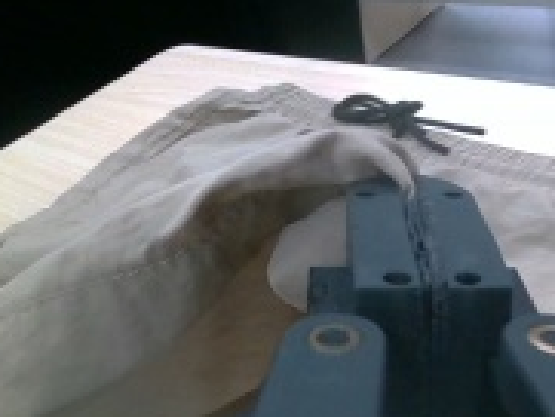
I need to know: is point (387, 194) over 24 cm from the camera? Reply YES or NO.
NO.

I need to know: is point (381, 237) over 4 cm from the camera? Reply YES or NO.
YES.

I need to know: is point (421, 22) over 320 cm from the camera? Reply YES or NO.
NO.

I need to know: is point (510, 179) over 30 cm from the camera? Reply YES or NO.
YES.

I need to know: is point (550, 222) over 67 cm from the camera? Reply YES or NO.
NO.

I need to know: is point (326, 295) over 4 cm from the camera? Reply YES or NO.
YES.

